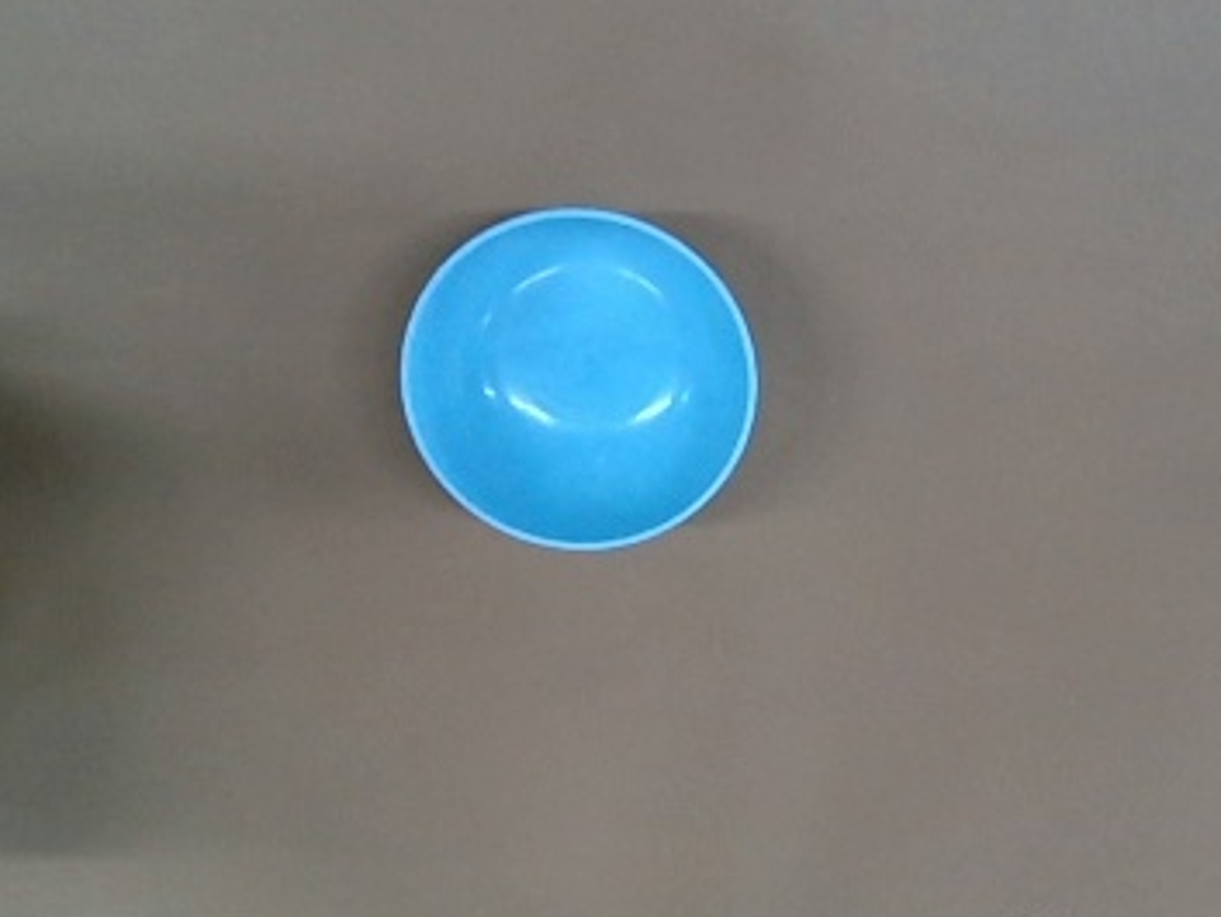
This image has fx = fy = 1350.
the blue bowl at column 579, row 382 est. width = 13.6 centimetres
